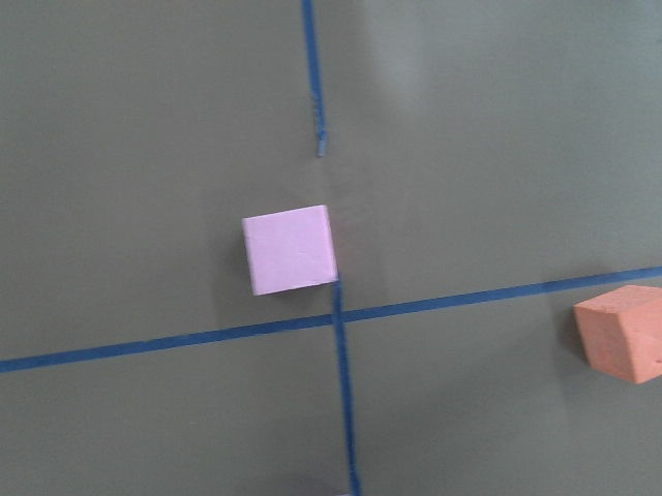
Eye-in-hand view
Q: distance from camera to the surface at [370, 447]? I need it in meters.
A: approx. 0.43 m
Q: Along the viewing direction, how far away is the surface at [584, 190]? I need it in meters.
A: approx. 0.45 m
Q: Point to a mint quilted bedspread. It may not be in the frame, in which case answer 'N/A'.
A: N/A
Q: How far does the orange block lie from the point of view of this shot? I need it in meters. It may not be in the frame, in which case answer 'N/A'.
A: approx. 0.39 m
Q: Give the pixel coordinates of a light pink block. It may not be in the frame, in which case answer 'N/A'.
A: [291, 249]
